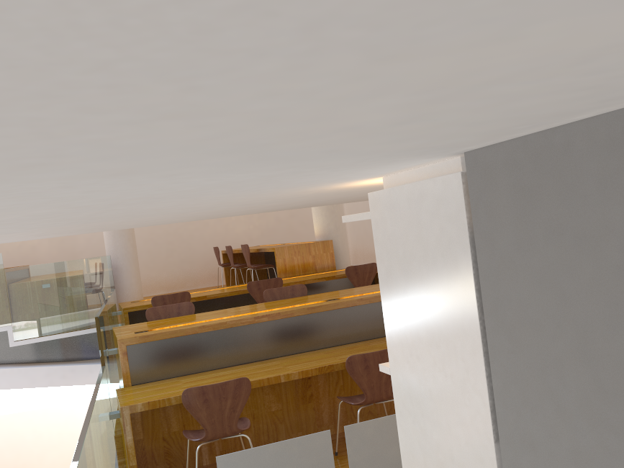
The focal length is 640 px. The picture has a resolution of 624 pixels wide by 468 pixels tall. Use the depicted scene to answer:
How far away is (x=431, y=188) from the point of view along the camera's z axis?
3.58 feet

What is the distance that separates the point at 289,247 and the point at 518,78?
7365 millimetres

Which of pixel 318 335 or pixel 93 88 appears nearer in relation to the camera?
pixel 93 88

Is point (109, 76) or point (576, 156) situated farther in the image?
point (576, 156)

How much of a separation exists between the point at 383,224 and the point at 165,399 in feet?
8.99

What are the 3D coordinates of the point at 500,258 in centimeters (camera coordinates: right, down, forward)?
(27, 4, 93)

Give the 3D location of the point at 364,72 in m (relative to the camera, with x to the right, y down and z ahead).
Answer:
(0.03, -0.09, 0.38)

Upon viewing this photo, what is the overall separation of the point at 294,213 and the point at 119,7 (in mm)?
11472

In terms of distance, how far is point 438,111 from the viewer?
56 centimetres

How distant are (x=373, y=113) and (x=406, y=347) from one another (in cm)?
81

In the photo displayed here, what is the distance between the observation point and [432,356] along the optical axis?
3.80 feet

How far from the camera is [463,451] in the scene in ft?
3.60

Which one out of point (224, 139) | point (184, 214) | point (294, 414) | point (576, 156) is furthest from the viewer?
point (294, 414)

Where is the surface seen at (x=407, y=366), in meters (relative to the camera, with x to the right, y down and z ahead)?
(0.19, 0.26, 1.26)

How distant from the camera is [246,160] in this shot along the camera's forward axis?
0.73m

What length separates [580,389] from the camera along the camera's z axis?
812mm

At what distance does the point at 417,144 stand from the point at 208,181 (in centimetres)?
31

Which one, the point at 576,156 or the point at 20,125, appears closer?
the point at 20,125

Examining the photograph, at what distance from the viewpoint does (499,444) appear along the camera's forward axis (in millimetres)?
1013

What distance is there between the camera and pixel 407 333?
4.07ft

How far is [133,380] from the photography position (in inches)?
161

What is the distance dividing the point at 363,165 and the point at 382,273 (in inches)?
14.7

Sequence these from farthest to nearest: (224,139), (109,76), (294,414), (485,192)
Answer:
1. (294,414)
2. (485,192)
3. (224,139)
4. (109,76)
